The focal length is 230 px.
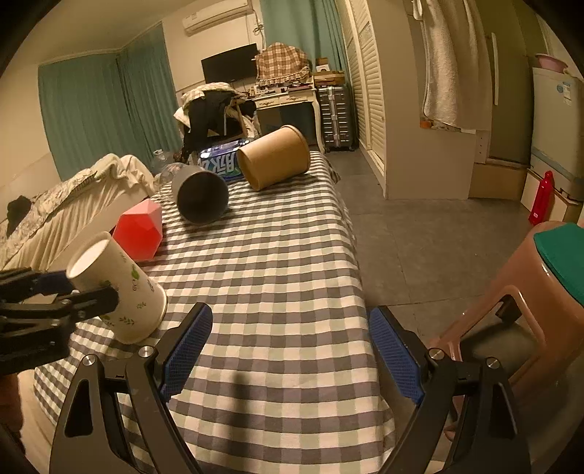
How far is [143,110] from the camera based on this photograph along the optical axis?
243.9cm

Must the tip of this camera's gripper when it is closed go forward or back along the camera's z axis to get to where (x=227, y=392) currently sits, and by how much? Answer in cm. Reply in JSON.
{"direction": "back", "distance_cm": 1.8}

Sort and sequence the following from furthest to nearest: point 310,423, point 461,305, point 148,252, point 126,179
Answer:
point 126,179 → point 461,305 → point 148,252 → point 310,423

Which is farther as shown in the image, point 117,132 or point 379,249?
point 117,132

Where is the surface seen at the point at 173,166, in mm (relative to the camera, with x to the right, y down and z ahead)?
(-230, -153, 376)

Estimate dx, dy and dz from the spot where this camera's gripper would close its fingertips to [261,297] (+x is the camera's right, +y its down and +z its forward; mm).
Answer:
(-24, 4, 40)

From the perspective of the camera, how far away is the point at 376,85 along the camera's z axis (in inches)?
42.62

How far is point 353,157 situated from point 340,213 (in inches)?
76.41

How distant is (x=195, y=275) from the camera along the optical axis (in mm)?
203

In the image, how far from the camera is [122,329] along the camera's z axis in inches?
5.32

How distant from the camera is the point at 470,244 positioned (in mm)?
838

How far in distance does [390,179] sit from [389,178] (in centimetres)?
1.2

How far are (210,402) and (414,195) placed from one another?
1405 millimetres

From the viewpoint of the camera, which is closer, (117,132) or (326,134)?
(326,134)

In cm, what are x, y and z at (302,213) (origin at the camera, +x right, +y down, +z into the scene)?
(1.1, -3.6, 25.6)

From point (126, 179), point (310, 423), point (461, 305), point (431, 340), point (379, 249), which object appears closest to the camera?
point (310, 423)

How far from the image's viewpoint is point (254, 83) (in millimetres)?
2110

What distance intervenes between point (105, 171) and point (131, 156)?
313mm

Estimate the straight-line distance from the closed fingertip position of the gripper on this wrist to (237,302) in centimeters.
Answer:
6.0

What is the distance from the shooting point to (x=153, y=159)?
7.353ft

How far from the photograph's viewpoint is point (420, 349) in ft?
0.233

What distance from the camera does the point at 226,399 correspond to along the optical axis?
0.107 m

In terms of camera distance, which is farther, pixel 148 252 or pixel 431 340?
pixel 431 340

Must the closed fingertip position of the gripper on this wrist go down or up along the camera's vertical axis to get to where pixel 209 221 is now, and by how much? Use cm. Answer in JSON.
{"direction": "up", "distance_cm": 6.7}

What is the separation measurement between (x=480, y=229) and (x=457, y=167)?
0.401 metres

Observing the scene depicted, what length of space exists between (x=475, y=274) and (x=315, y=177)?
0.847 meters

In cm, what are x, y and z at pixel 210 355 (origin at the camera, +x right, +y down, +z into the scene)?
(-5.6, 7.6, 13.4)
